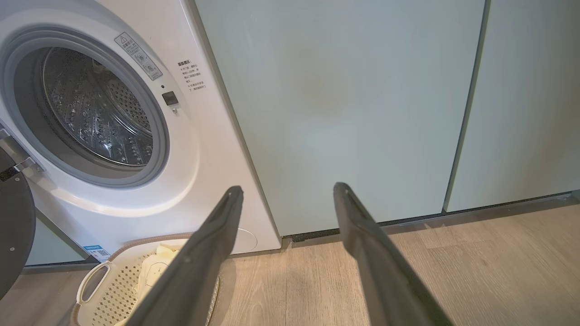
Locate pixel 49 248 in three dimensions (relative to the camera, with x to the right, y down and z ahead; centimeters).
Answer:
(-72.6, 25.6, 63.6)

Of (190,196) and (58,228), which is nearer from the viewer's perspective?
(190,196)

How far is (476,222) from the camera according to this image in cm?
58.2

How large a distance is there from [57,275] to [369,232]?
1.18 m

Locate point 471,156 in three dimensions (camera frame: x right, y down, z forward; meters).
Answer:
(0.377, -0.016, 0.443)

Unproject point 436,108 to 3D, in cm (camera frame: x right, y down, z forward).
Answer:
(26.2, -9.9, 38.5)

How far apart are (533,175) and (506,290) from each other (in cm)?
26.1

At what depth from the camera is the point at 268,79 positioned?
13.95 inches

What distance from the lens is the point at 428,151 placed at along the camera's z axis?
43.4 cm

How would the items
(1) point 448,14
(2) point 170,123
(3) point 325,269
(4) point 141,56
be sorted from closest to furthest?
(1) point 448,14 < (4) point 141,56 < (2) point 170,123 < (3) point 325,269

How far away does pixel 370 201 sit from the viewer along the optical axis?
1.668 feet

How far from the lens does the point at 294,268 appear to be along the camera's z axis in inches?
22.98

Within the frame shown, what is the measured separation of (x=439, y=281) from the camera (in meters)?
0.48

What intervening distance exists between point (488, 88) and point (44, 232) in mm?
1111

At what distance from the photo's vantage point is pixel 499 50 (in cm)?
33.2

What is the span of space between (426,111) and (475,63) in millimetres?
100

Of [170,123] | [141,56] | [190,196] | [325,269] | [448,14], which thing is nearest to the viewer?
[448,14]

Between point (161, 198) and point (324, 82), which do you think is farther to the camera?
point (161, 198)

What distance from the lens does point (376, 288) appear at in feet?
0.22

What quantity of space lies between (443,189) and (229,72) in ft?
1.67

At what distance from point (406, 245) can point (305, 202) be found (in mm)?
307

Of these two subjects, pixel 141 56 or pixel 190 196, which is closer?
pixel 141 56

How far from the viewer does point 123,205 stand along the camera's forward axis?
54.2 centimetres
